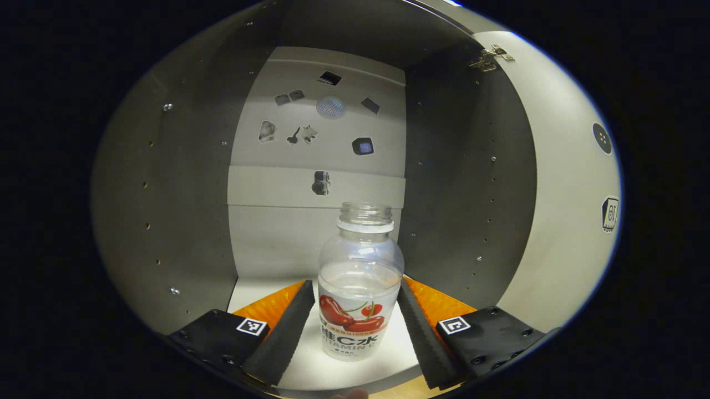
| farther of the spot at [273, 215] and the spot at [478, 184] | the spot at [273, 215] |
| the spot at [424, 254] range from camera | 12.4 inches |
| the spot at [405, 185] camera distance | 15.2 inches |
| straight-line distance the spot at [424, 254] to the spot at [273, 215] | 11.5 inches |
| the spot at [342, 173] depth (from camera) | 13.3 inches |
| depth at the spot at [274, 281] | 11.6 inches |
